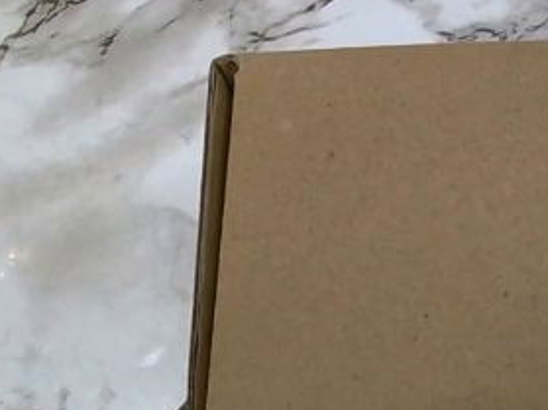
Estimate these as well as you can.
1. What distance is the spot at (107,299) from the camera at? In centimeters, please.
Approx. 19.0 cm
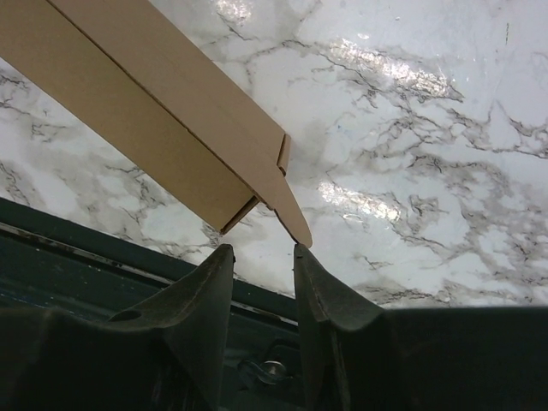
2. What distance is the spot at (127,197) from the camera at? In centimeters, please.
Approx. 27.9 cm
